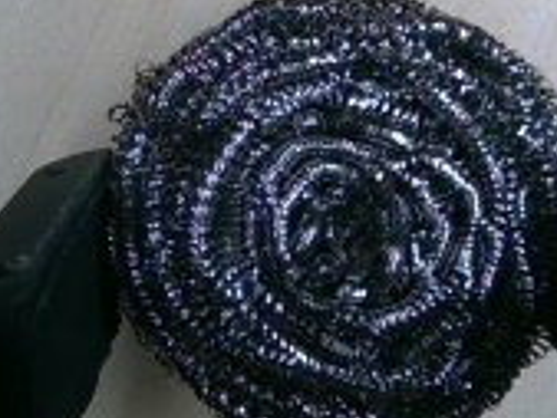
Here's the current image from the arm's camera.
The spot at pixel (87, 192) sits 8.4 centimetres from the camera.
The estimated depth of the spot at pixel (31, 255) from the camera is 7.1 centimetres.
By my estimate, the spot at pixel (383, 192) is 8.1 centimetres from the camera.
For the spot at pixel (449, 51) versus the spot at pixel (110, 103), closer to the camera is the spot at pixel (449, 51).
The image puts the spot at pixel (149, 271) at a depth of 8.4 centimetres.
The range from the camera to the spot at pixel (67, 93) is 11.5 centimetres.
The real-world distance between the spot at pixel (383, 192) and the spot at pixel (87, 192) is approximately 3.4 centimetres.
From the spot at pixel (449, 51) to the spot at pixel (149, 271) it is 4.3 centimetres.
